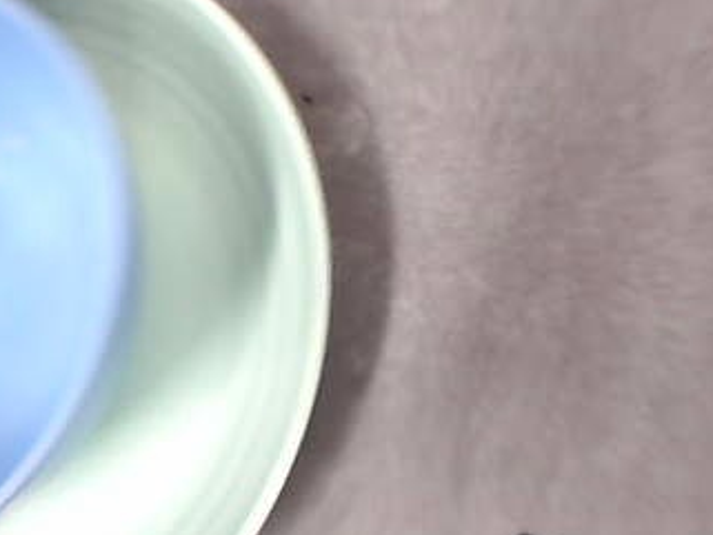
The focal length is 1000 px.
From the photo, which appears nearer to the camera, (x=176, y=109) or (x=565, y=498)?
(x=565, y=498)

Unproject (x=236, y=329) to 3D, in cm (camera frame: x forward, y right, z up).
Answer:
(25.0, -3.0, -1.6)

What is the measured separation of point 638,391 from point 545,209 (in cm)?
4.8

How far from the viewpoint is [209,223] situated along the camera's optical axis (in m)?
0.259

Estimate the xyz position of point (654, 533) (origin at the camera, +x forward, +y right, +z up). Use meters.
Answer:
(0.224, 0.064, -0.058)

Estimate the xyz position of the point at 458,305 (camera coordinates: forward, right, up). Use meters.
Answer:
(0.244, 0.024, -0.009)

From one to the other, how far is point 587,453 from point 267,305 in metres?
0.083

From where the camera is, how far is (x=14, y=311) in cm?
26.2

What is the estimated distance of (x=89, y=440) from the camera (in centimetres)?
24.9

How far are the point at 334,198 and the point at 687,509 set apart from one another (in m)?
0.109

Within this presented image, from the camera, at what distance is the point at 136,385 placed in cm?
25.1

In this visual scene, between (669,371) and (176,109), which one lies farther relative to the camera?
(176,109)

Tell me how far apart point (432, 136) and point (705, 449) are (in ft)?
0.318

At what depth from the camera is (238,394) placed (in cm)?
24.5

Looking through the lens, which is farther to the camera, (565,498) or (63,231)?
(63,231)

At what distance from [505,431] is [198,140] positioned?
0.109m

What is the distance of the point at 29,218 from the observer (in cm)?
26.8

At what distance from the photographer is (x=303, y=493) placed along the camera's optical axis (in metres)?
0.238

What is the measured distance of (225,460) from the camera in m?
0.238

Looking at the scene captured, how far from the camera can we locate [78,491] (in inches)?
9.68

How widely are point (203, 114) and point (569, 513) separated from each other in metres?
0.136
